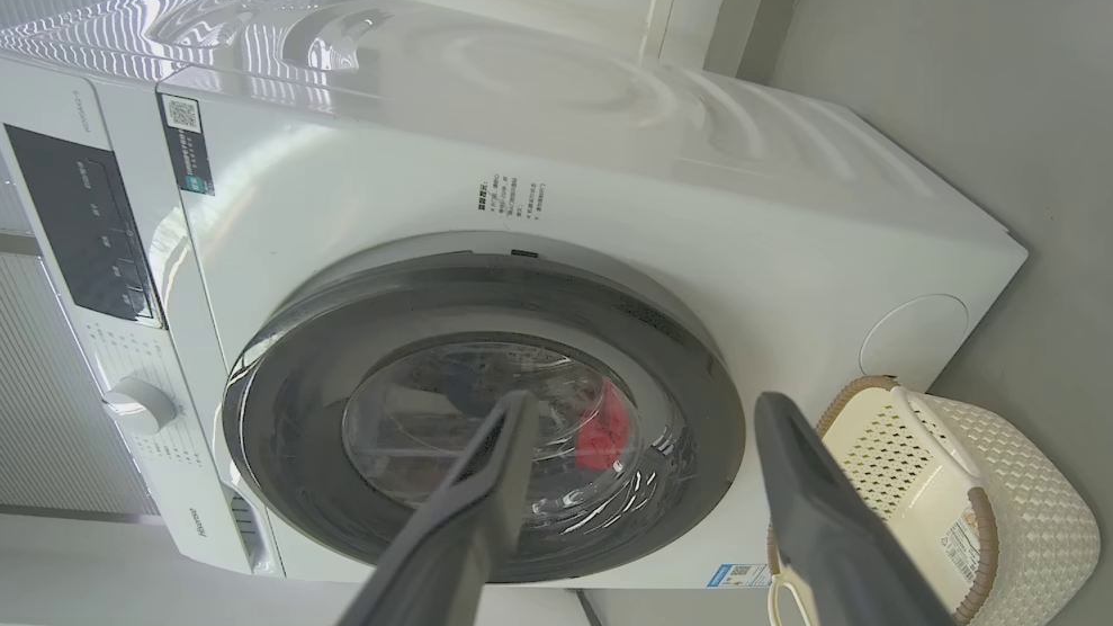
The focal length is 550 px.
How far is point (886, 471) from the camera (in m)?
0.615
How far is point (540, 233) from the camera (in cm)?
42.8
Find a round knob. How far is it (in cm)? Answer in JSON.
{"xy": [141, 411], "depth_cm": 48.9}
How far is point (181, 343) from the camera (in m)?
0.463
